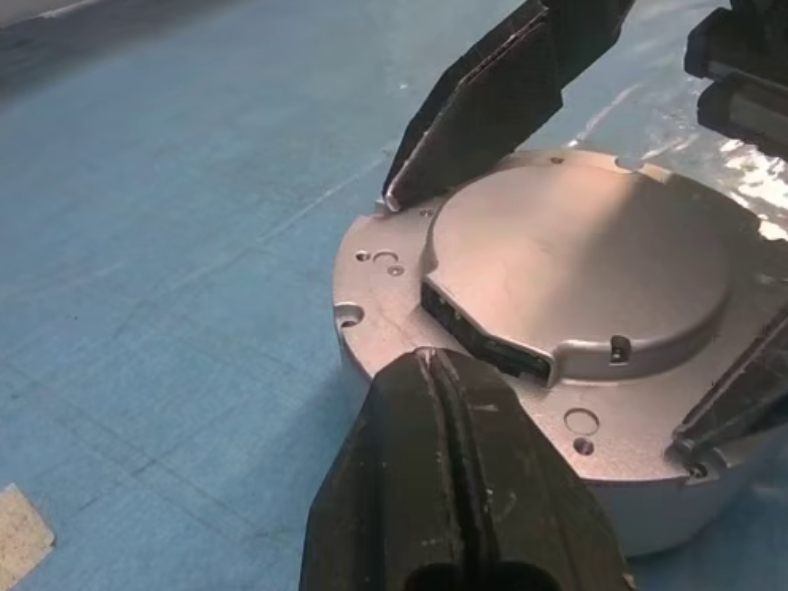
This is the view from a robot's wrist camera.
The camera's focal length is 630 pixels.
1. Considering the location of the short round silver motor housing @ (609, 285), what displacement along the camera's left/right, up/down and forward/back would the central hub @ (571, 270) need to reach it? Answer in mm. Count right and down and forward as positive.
[+6, +3, -3]
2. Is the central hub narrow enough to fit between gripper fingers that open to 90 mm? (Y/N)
Y
